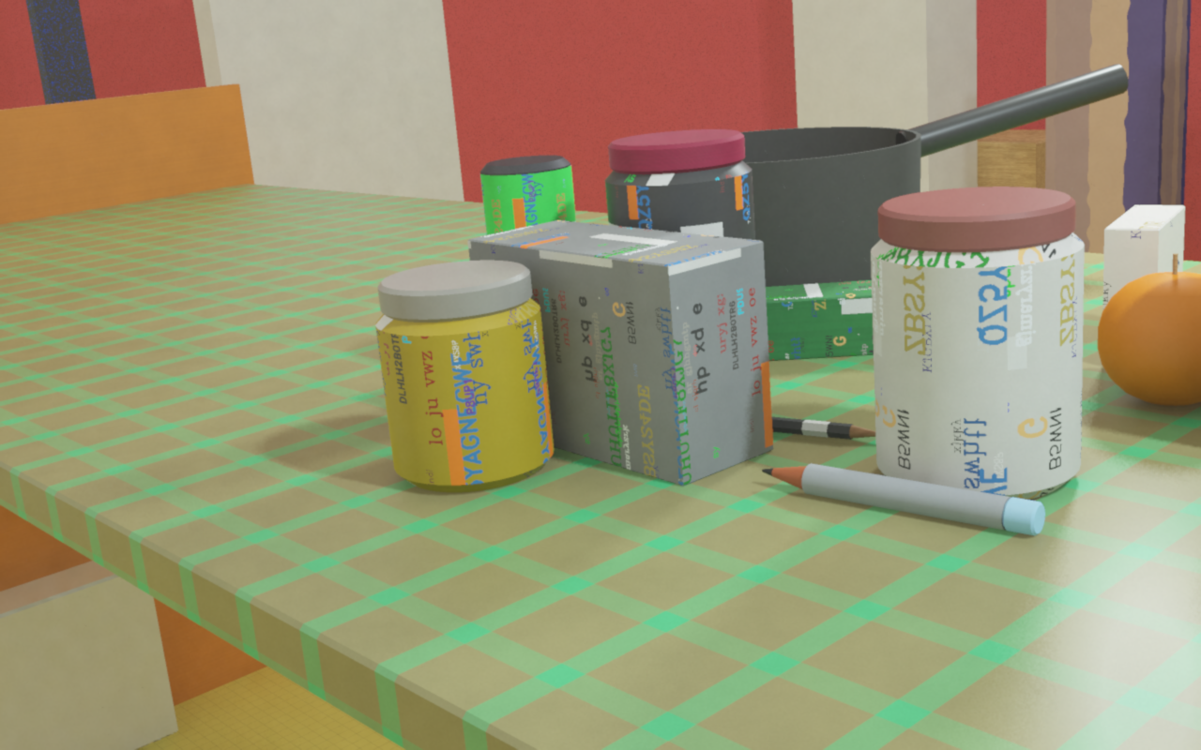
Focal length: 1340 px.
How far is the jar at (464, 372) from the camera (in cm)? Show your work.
Physical size ≈ 11.3 cm
Endpoints: (451, 263), (479, 491)
Size in the image = √((479 − 451)² + (491 − 263)²) = 230 px
Depth = focal length × physical size / size in the image = 1340 × 11.3 / 230 = 65.8 cm
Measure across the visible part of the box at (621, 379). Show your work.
Physical size ≈ 12.6 cm
Endpoints: (614, 226), (626, 468)
Size in the image = √((626 − 614)² + (468 − 226)²) = 242 px
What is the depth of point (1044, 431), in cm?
55.8
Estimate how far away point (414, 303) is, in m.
0.612
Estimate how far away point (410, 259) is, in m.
1.267
